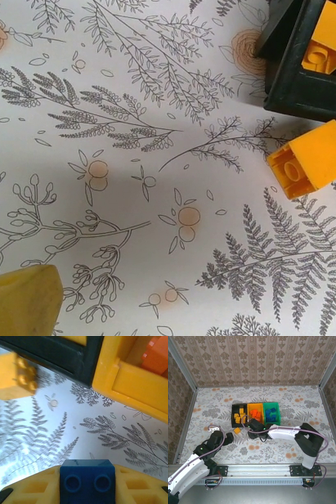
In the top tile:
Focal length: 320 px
[INFO] gripper advance needed to reach the floral cloth near column 112, row 169: 9 cm
[INFO] the floral cloth near column 112, row 169 lateral displacement from the fingertips: Left by 6 cm
